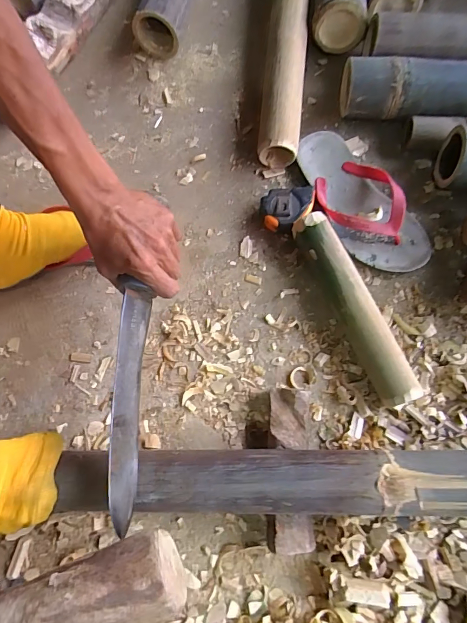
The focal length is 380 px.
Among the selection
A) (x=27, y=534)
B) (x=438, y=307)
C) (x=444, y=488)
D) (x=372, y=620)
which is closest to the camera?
(x=444, y=488)

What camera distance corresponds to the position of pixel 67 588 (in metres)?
0.29

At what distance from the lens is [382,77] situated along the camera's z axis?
474 mm

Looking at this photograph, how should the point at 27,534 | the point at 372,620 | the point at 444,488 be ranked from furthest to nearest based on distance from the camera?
the point at 27,534 → the point at 372,620 → the point at 444,488

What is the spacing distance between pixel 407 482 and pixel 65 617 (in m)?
0.30

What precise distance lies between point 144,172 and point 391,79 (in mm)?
344

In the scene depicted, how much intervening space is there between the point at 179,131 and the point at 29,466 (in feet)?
1.55

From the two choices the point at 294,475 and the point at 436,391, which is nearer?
the point at 294,475

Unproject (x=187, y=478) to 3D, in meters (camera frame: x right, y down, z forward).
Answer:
(-0.044, 0.159, 0.363)

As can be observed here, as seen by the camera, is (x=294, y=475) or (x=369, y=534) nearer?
(x=294, y=475)

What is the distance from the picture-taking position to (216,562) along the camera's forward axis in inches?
16.10

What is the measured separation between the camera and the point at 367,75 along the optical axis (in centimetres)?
48.0

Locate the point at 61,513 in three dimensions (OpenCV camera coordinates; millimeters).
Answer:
(-191, 224, 422)

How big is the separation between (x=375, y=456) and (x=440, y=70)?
47.0 centimetres

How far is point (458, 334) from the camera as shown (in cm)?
46.4

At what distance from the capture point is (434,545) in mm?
401

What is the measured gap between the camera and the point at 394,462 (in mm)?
358

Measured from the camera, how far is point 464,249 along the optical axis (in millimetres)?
488

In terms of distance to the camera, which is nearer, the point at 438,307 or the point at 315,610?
the point at 315,610

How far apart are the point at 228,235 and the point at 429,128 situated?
0.968ft

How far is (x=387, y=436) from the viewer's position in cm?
43.3

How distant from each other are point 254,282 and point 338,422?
0.20 metres

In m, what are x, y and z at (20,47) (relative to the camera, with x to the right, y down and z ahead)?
(-0.145, -0.180, 0.260)
